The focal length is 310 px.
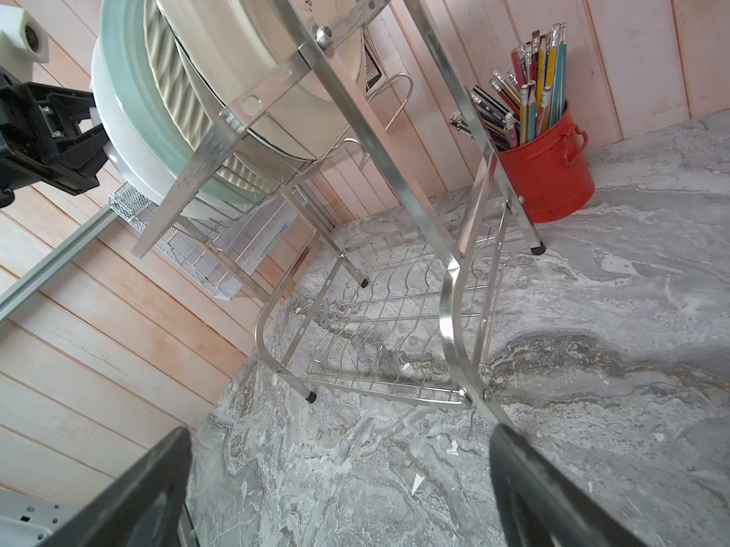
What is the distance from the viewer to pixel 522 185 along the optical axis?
412 millimetres

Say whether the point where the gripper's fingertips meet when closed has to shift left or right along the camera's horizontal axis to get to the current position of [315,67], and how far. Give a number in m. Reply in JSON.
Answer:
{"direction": "left", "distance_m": 0.019}

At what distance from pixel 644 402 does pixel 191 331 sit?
81.2 cm

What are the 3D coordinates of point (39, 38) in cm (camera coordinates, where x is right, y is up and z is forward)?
(-30.9, 21.0, 26.0)

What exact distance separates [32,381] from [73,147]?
588 mm

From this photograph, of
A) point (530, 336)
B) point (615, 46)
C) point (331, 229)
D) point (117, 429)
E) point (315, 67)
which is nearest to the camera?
point (315, 67)

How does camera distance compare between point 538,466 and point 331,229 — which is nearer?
point 538,466

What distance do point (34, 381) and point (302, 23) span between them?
80.1cm

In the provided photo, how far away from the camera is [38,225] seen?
21.94 inches

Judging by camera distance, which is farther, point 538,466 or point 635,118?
point 635,118

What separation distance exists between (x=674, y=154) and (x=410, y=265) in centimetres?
35.3

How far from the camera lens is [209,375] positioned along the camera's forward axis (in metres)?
0.77

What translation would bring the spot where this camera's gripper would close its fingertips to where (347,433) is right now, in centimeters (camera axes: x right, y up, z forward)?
(-1.6, -15.0, 31.4)

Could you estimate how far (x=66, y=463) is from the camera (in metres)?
0.58

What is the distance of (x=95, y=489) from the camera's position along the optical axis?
0.61 metres

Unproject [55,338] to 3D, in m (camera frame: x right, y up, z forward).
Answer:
(-0.630, -0.125, 0.571)

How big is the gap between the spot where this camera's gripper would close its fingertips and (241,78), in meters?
0.18

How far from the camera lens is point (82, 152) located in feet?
0.82

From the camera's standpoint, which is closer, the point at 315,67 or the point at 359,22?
the point at 315,67

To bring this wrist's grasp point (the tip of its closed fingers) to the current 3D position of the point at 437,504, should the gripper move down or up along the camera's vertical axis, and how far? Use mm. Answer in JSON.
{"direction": "down", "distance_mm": 152}

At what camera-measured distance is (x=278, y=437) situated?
485 millimetres

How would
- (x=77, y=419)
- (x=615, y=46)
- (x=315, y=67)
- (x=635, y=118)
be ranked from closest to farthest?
(x=315, y=67), (x=615, y=46), (x=635, y=118), (x=77, y=419)

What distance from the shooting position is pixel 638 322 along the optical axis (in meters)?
0.30

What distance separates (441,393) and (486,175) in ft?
0.76

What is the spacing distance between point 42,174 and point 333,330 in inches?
17.65

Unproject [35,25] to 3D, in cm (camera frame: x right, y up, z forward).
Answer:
(-30.7, 21.8, 25.5)

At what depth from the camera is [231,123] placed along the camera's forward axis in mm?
138
